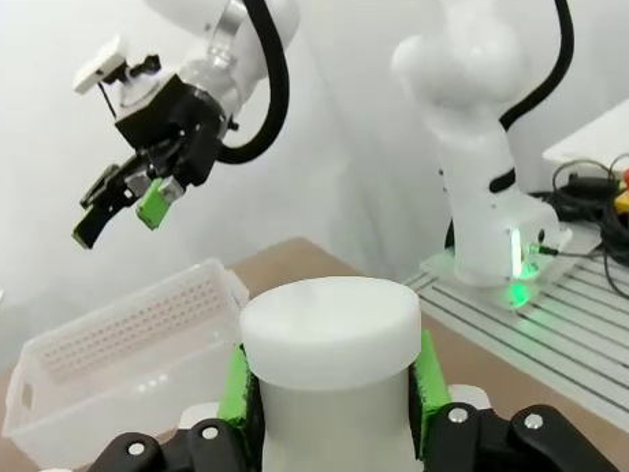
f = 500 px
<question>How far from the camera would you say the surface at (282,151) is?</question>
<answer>150.0 cm</answer>
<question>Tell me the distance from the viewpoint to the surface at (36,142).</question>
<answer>115.1 cm</answer>
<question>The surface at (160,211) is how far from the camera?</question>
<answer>37.3 cm</answer>
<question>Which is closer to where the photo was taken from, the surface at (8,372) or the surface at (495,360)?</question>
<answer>the surface at (495,360)</answer>
